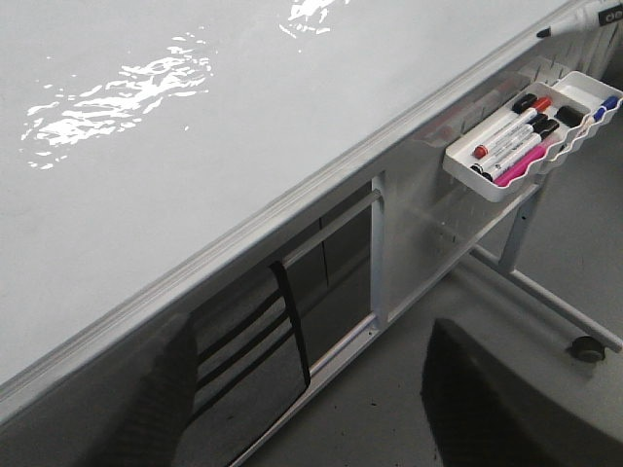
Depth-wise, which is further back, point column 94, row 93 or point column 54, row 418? point column 94, row 93
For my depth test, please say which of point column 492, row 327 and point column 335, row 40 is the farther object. point column 492, row 327
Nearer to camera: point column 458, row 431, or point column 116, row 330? point column 458, row 431
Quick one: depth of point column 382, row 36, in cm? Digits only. 38.0
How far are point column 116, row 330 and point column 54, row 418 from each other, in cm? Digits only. 24.7
